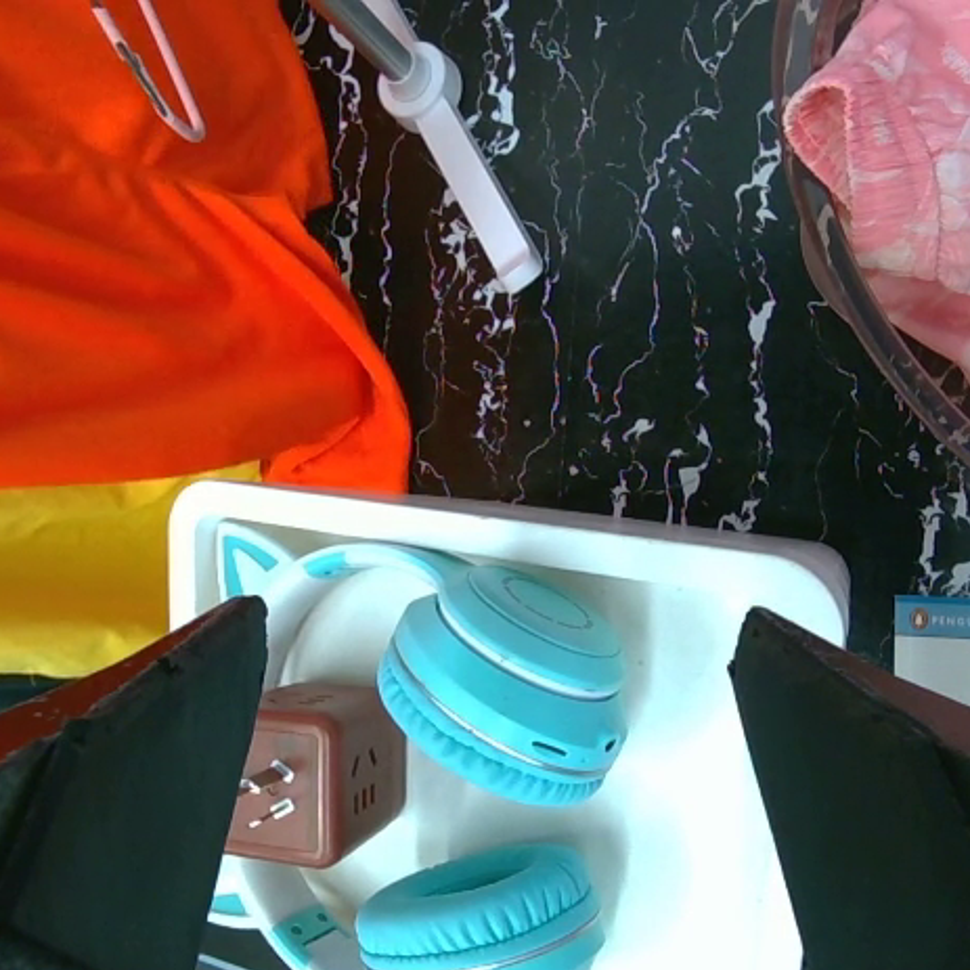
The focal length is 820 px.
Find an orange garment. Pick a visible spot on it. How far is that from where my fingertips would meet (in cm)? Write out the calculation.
Where the fingertips would meet: pixel (490, 619), depth ≈ 14.9 cm
Orange garment: pixel (76, 294), depth ≈ 43.3 cm
Ahead = object depth - fingertip depth = 43.3 - 14.9 = 28.4 cm
Right of the fingertips ≈ -22.4 cm
Down from the fingertips ≈ -13.5 cm
Straight-line distance = sqrt(ahead^2 + right^2 + down^2) = sqrt(28.4^2 + (-22.4)^2 + (-13.5)^2) = 38.6 cm
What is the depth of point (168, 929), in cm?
10.8
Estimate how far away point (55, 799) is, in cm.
8.1
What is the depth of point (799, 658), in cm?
11.5
